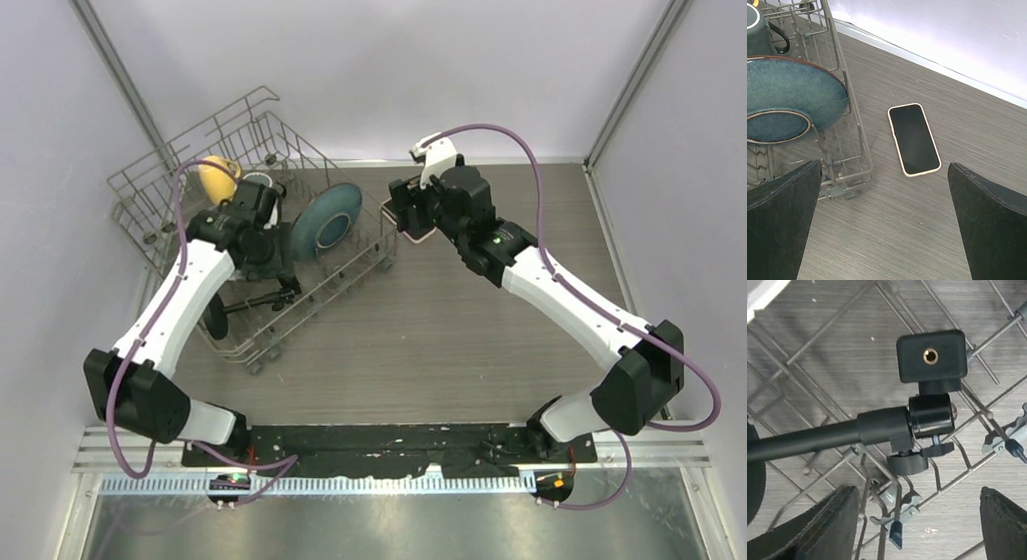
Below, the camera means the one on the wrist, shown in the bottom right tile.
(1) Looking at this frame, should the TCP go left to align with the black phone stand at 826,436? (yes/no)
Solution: Yes
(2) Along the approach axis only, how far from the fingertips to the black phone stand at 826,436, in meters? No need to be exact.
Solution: The black phone stand at 826,436: 0.06m.
